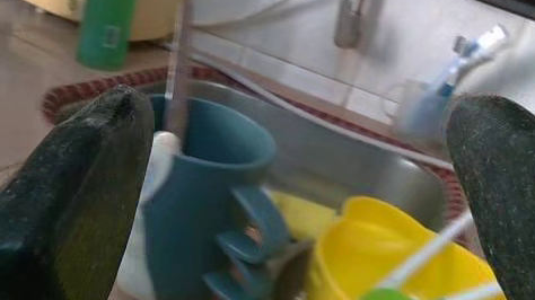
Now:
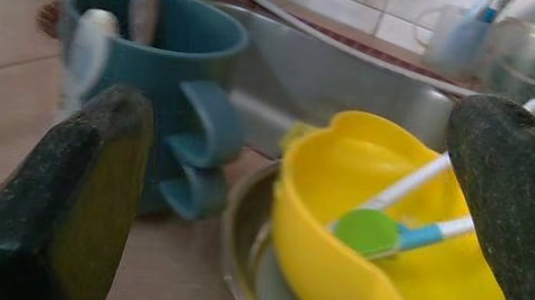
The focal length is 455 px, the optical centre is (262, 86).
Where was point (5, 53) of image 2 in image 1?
[20, 148]
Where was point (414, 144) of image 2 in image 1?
[414, 225]
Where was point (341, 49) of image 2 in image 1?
[317, 123]
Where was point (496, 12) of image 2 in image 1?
[452, 88]
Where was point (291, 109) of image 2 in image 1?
[271, 181]
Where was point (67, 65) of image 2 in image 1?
hidden
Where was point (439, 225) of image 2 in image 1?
[446, 299]
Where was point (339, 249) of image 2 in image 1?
out of view
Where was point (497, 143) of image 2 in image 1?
on the gripper
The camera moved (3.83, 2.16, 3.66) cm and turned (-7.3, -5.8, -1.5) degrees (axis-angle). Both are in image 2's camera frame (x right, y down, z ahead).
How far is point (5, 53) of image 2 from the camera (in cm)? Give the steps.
In image 1: (20, 148)
Lens distortion: small
Corrected for the turn = (20, 148) rotated by (7.3, 5.8, 1.5) degrees = (77, 83)
Disparity in x = 77 - 5 = 72 px
Pixels from centre = 77 - 262 = -185 px
Depth = (focal length * move right - pixels from centre * move ahead) / disparity = (455 * 3.83 - (-185) * 3.66) / 72 = (1742.65 - (-677.1)) / 72 = 2419.75 / 72 = 33.6 cm
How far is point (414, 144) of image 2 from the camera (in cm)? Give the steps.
In image 1: (414, 225)
Lens distortion: small
Corrected for the turn = (414, 225) rotated by (7.3, 5.8, 1.5) degrees = (458, 172)
Disparity in x = 458 - 414 = 44 px
Pixels from centre = 458 - 262 = 196 px
Depth = (focal length * move right - pixels from centre * move ahead) / disparity = (455 * 3.83 - 196 * 3.66) / 44 = (1742.65 - 717.36) / 44 = 1025.29 / 44 = 23.3 cm
